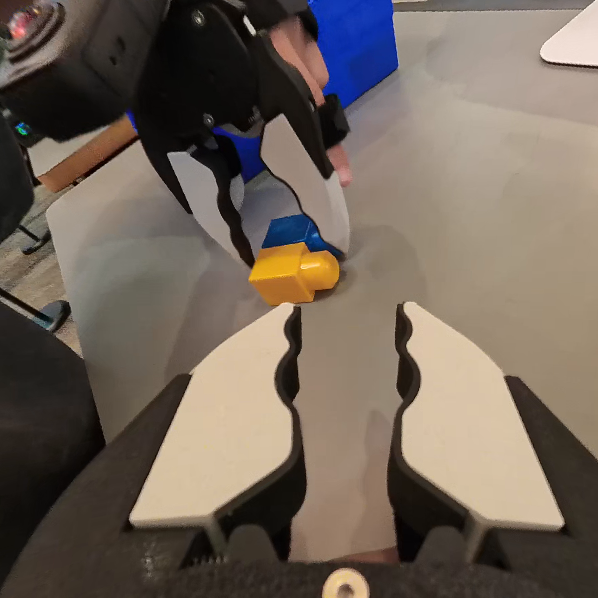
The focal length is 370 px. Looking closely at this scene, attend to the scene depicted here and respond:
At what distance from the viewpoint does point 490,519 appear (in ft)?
0.18

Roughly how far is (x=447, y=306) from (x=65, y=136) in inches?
7.87

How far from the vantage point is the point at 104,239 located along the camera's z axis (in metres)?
0.51

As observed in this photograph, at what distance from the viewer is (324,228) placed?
0.24m

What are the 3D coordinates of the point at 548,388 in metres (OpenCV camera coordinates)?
(0.125, 0.045, 0.167)

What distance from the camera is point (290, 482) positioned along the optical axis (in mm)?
69

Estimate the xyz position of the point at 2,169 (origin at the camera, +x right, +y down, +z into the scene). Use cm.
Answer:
(-22.2, -9.5, 33.5)

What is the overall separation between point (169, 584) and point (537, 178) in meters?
0.31

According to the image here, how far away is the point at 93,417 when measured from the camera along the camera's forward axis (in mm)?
311

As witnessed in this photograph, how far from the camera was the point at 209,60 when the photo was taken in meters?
0.20

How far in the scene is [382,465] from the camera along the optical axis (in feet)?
0.60

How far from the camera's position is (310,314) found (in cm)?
27.4

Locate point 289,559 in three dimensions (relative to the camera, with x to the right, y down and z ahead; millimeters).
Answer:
(-4, 130, 176)

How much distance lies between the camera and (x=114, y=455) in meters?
0.07

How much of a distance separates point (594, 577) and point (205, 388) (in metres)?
0.08
